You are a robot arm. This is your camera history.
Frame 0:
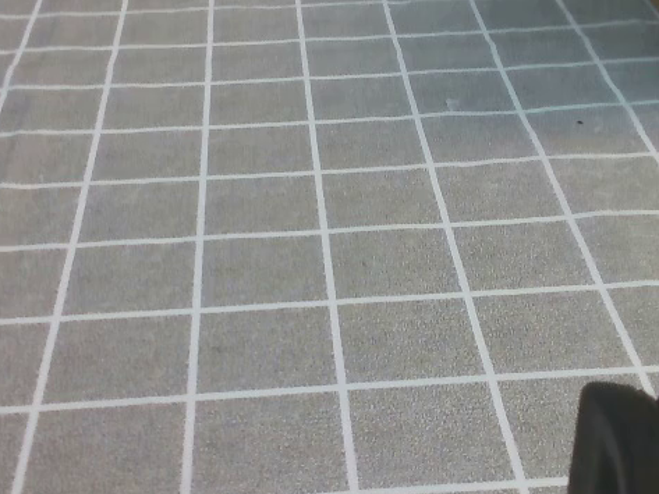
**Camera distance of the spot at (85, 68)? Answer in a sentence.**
The z-distance from the camera to the spot at (85, 68) is 16.9 inches.

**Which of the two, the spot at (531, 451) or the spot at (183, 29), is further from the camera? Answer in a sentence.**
Seen from the camera, of the spot at (531, 451) and the spot at (183, 29) the further one is the spot at (183, 29).

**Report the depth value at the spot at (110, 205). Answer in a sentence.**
The distance from the camera to the spot at (110, 205) is 13.6 inches.

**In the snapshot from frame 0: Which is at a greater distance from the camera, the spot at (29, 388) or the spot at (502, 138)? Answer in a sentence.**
Between the spot at (29, 388) and the spot at (502, 138), the more distant from the lens is the spot at (502, 138).

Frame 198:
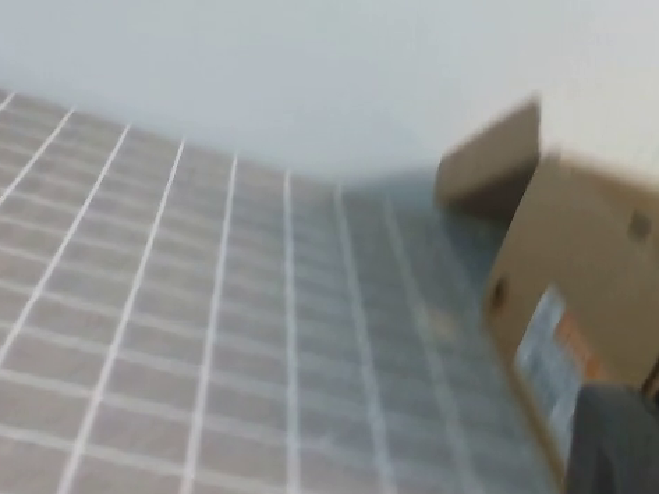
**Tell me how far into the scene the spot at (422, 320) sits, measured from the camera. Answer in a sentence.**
The camera's distance to the spot at (422, 320) comes out to 23.0 inches.

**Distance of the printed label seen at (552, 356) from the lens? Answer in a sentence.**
Seen from the camera, the printed label seen at (552, 356) lies at a depth of 19.9 inches.

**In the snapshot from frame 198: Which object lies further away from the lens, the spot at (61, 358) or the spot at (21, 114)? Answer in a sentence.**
Of the spot at (61, 358) and the spot at (21, 114), the camera is farther from the spot at (21, 114).

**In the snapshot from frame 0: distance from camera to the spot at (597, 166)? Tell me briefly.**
The spot at (597, 166) sits 14.3 inches from the camera.

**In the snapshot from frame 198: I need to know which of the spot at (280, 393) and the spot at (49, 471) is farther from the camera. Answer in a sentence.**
When the spot at (280, 393) and the spot at (49, 471) are compared by camera distance, the farther is the spot at (280, 393).

